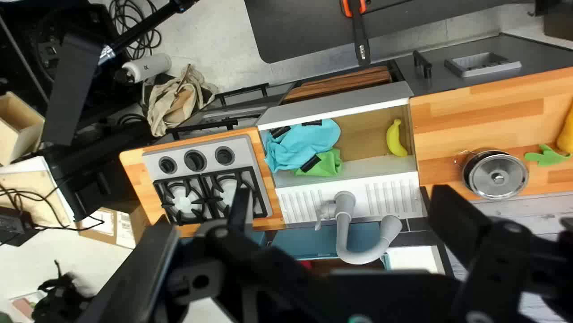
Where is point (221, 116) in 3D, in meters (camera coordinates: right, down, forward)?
(-0.200, -0.140, 1.016)

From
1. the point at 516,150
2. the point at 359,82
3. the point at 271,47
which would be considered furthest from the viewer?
the point at 359,82

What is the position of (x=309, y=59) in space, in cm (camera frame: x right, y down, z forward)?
(9.5, -41.9, 135.2)

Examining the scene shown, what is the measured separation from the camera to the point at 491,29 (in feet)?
3.52

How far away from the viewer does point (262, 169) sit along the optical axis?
32.26 inches

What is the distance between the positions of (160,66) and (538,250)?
1551 millimetres

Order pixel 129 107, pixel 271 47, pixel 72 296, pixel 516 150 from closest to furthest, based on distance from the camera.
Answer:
1. pixel 516 150
2. pixel 271 47
3. pixel 129 107
4. pixel 72 296

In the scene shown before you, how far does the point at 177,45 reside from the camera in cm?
148.4

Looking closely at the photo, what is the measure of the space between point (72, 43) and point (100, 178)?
2.304ft

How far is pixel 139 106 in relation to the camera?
1594 mm

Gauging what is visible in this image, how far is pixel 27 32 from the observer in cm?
115.9

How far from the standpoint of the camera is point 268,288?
3.28 inches

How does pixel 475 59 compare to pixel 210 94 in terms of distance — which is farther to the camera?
pixel 210 94

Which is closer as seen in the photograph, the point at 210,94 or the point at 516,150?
the point at 516,150

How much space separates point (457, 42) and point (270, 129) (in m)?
0.77

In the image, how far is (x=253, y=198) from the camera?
84.4cm

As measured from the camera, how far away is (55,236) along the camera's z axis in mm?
1684

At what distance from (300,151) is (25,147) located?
1036 millimetres

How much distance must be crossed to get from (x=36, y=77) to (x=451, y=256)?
141.1 centimetres

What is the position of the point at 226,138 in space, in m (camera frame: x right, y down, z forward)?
(-0.144, -0.056, 0.798)

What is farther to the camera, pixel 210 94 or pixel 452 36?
pixel 210 94

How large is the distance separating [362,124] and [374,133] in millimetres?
36

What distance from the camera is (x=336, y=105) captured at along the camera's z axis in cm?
77.7
